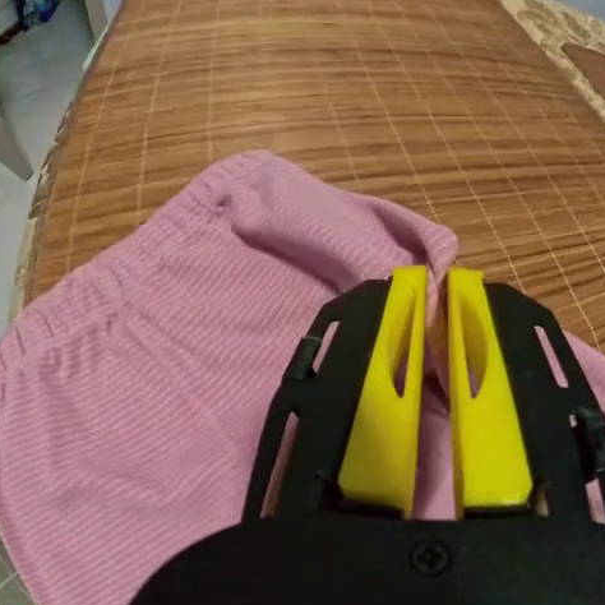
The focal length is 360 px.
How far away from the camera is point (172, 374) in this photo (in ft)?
0.908

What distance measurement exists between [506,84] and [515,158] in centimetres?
18.5

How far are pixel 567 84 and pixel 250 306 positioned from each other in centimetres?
67.1

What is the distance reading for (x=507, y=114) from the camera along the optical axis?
0.412 meters

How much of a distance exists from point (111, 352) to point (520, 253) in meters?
0.395

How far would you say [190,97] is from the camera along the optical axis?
1.365 feet

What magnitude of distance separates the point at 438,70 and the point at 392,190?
0.888 ft

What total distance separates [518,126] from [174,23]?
1.903ft

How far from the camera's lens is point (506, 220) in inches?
13.42

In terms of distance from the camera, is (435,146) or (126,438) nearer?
(126,438)

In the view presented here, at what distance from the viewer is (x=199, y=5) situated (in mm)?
514

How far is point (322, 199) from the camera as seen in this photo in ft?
1.019

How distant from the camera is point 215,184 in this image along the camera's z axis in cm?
32.4

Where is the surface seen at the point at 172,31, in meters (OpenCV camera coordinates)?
(-0.245, -0.413, 0.482)

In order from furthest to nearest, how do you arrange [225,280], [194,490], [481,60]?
1. [481,60]
2. [225,280]
3. [194,490]

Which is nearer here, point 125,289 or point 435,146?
point 125,289

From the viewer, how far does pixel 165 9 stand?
511 mm

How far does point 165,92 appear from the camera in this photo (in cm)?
42.1

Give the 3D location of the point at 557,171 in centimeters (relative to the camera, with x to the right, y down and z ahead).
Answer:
(32.6, -17.7, 37.0)

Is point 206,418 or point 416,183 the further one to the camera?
point 416,183

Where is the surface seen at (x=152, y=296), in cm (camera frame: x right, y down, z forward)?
(-12.5, -0.3, 29.5)

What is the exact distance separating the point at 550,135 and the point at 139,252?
21.21 inches

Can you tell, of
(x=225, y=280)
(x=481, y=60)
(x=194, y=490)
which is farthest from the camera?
(x=481, y=60)
